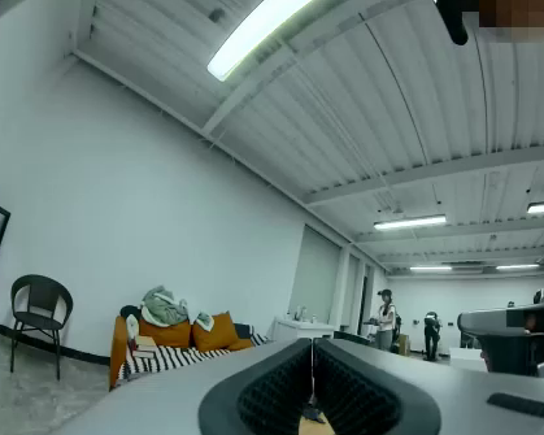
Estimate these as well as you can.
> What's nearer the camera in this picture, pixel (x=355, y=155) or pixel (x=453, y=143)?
pixel (x=453, y=143)
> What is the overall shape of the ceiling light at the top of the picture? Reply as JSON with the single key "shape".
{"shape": "long rectangle"}
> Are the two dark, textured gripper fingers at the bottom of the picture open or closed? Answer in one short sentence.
The gripper is closed, or very nearly so.
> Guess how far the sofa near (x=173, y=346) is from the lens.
1.64 meters
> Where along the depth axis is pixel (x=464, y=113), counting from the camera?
1.27 meters
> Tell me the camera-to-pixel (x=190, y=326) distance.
1.85 meters
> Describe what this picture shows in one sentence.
A wide-angle view of a large white room with a metal ceiling and strip lights, showing a dark gripper over a pale table, a dark chair and a seat with orange cushions along the wall, and people in the background.
